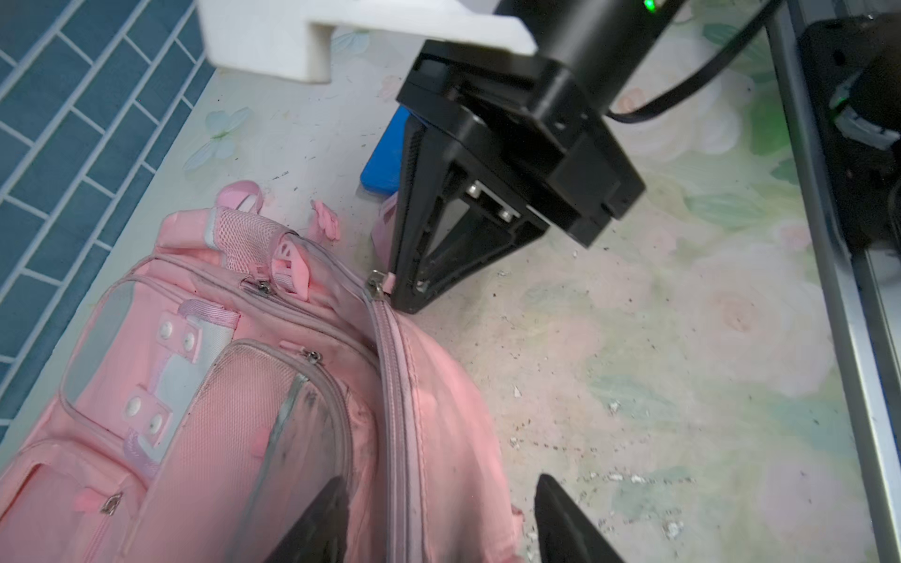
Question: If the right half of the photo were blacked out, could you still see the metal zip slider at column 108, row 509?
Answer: yes

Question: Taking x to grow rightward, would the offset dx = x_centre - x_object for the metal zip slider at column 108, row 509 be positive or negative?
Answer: positive

